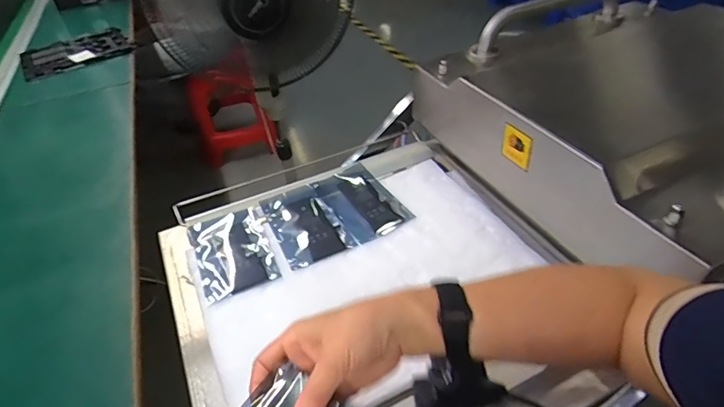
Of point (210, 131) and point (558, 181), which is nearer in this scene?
point (558, 181)

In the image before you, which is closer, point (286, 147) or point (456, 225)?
point (456, 225)

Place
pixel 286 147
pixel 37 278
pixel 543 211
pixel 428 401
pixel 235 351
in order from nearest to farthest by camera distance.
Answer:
pixel 428 401 < pixel 235 351 < pixel 543 211 < pixel 37 278 < pixel 286 147

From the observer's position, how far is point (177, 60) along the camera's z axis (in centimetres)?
171.2

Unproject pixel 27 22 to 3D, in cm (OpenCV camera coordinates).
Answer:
(-102.2, -55.3, 137.6)

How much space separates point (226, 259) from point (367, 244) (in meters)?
0.200

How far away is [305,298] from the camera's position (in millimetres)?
562

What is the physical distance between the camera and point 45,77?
1.108 m

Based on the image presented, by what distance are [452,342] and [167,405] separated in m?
0.338

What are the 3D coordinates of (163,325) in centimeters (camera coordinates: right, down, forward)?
(-24.9, 15.3, 56.5)

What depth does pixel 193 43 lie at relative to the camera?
5.521ft

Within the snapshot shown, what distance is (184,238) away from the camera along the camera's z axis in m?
0.680

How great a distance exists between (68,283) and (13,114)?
0.555 metres

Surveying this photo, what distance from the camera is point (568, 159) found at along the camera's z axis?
48.4cm

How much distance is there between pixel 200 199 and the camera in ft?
2.314

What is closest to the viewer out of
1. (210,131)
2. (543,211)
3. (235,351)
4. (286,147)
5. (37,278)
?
(235,351)

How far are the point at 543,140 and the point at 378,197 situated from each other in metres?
0.255

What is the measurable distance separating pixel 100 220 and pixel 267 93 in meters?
0.590

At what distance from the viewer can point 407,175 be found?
2.355 feet

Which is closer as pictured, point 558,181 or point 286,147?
point 558,181

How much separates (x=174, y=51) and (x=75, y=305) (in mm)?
1344

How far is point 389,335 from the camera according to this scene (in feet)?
1.148

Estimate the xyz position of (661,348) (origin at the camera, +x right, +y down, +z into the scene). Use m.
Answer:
(0.201, 0.097, 0.302)
